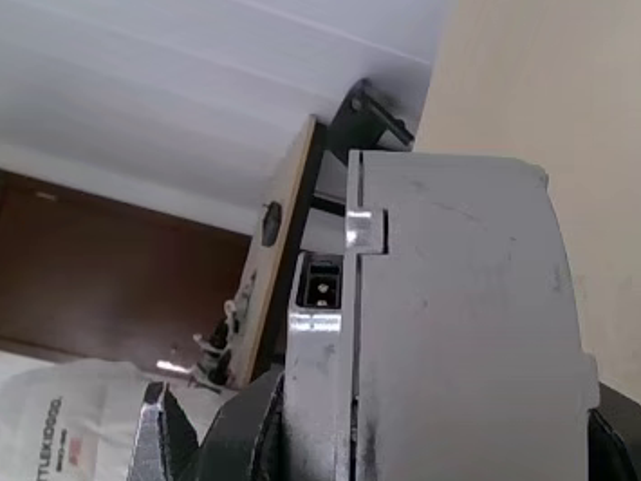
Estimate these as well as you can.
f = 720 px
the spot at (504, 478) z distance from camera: 6.9 cm
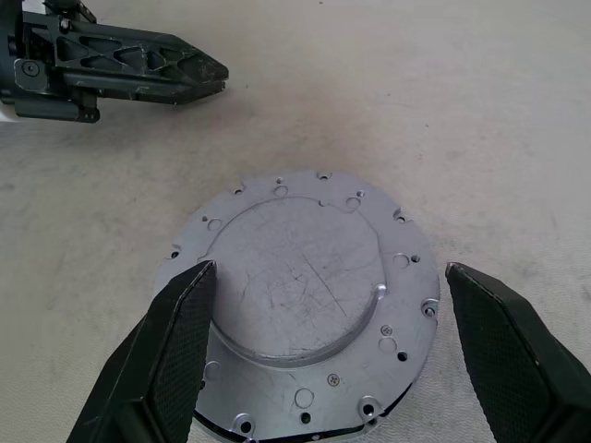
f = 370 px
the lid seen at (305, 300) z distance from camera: 10.2 cm
